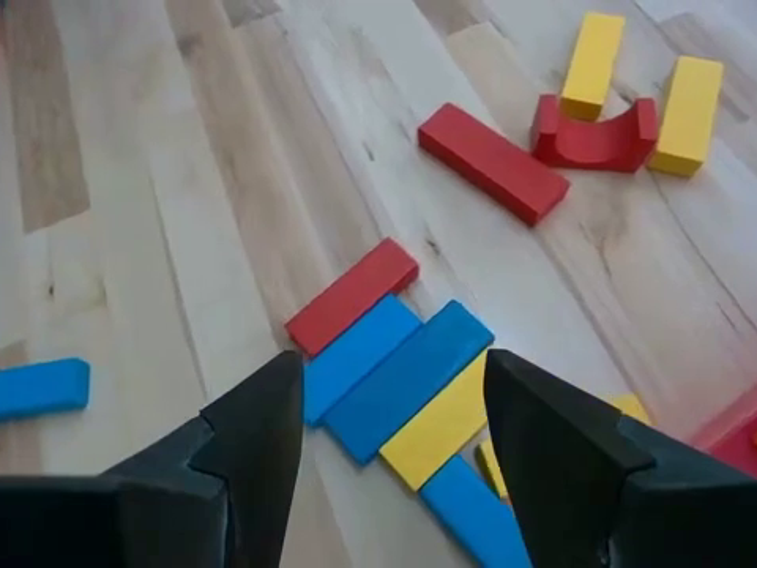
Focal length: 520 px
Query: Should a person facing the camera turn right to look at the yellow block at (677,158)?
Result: no
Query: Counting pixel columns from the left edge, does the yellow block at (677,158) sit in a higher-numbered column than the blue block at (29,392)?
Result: yes
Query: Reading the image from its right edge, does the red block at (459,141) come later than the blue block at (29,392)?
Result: no
